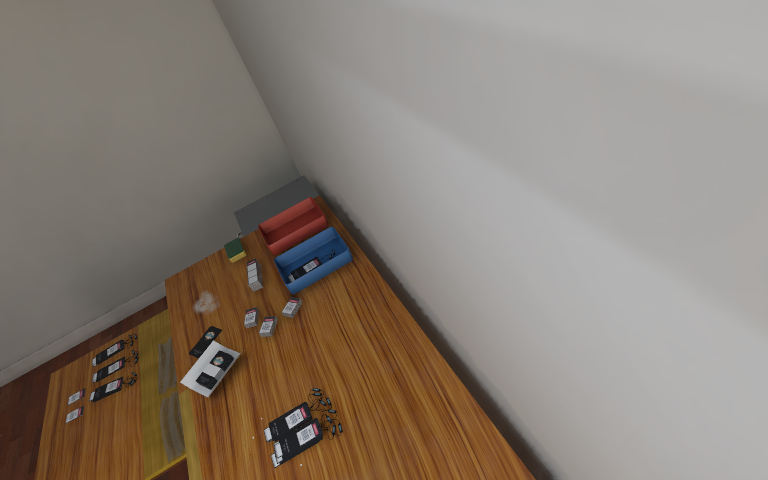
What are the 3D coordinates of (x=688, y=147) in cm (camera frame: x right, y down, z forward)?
(17.5, -5.3, 25.0)

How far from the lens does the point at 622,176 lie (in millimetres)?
308

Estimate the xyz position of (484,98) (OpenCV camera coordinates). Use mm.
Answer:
(96, -135, 415)

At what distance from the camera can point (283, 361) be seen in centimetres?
126.6

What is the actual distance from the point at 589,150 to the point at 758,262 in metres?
0.126

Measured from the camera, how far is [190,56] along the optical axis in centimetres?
222.6

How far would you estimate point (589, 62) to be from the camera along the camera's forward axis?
0.925 ft

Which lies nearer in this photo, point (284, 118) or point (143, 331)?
point (143, 331)

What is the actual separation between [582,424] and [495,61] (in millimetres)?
530

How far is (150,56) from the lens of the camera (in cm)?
215.0

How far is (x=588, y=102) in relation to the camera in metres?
0.300

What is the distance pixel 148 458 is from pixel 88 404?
0.408 m

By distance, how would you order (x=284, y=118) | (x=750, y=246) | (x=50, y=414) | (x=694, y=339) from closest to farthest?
(x=750, y=246), (x=694, y=339), (x=50, y=414), (x=284, y=118)

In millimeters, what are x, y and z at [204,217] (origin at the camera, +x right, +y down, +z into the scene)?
(-1121, -141, 2714)

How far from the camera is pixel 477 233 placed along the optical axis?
23.99 inches

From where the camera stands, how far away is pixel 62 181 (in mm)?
2262

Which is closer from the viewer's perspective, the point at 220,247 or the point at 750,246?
the point at 750,246

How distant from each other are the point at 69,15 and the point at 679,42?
2.480 metres

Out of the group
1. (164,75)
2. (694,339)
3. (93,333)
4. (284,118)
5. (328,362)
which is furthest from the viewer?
(93,333)

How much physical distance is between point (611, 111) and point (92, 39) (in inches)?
96.11

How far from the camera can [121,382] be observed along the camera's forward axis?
1560mm

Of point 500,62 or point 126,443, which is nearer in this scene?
point 500,62

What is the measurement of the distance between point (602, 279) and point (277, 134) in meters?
2.498
